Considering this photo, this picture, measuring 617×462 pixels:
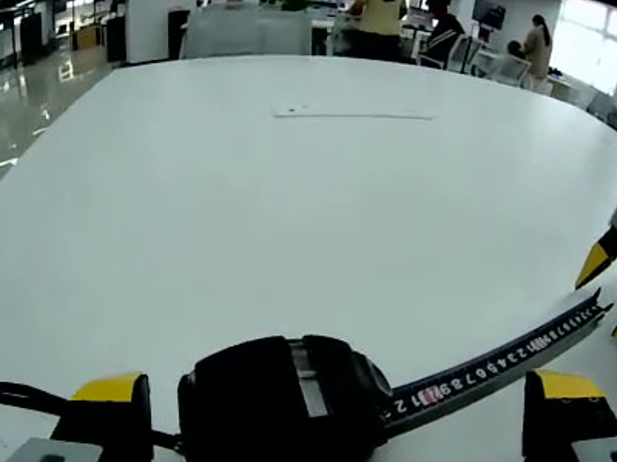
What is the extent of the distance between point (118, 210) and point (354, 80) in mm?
592

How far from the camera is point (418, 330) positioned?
207 mm

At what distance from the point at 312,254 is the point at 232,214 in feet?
0.29

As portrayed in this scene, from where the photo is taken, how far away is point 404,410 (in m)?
0.16

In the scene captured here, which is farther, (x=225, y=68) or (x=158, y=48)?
(x=158, y=48)

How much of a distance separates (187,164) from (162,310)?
0.20 metres

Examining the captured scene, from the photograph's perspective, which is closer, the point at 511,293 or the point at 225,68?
the point at 511,293

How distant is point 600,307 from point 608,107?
4990 mm

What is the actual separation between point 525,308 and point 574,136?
28.12 inches

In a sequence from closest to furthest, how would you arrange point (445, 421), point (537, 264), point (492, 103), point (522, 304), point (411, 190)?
point (445, 421)
point (522, 304)
point (537, 264)
point (411, 190)
point (492, 103)

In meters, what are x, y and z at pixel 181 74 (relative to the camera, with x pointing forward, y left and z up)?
(0.701, 0.327, 0.377)

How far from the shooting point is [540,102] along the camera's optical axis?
85.0 centimetres

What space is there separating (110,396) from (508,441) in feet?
0.66

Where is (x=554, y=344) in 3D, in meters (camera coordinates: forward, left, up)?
(0.180, -0.176, -0.087)

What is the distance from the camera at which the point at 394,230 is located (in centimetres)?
28.7

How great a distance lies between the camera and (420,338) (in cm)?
20.2

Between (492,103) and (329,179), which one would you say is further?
(492,103)

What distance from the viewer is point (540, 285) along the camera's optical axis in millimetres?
233

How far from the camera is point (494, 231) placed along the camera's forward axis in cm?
28.9

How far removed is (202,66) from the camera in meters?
0.76

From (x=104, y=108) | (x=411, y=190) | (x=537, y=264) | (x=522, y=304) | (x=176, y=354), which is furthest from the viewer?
(x=104, y=108)

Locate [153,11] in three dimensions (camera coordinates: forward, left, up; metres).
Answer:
(3.798, 2.539, 3.286)

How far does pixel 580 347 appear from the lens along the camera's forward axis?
0.593 ft
